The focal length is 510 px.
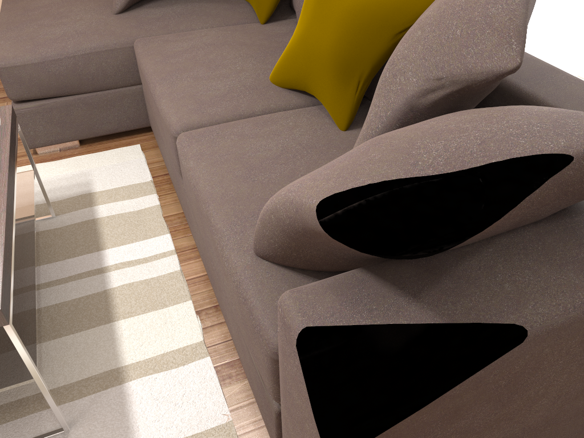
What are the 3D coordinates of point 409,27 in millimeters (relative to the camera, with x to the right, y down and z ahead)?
(374, -611, 1615)

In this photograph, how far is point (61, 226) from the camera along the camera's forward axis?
2242mm

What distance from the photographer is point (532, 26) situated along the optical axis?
6.77ft

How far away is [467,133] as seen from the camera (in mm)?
956

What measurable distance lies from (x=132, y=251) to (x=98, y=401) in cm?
69

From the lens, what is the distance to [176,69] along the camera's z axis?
2.18 m

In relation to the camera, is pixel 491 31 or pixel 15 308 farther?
pixel 15 308

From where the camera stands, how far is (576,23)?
6.16 feet

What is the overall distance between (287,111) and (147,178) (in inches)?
38.3

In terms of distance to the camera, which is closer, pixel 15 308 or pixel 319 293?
pixel 319 293

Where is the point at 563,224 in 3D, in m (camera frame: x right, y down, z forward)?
(0.57, 0.01, 1.06)

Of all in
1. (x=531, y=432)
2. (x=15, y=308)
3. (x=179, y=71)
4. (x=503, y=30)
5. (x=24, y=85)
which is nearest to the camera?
(x=503, y=30)

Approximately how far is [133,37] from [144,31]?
77mm

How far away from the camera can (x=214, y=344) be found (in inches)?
69.2

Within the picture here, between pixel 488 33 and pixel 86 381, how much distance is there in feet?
5.04

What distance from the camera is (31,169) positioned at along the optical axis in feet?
8.53

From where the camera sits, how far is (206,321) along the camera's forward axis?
6.02 feet

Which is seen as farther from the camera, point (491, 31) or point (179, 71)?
point (179, 71)

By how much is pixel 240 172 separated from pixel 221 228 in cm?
25

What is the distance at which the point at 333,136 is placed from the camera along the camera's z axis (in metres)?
1.72

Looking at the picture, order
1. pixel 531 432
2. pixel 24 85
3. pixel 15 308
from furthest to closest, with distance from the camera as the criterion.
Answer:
pixel 24 85, pixel 15 308, pixel 531 432

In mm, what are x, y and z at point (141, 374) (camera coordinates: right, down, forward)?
(-494, 511, 1658)

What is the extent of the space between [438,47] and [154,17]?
1.94 meters
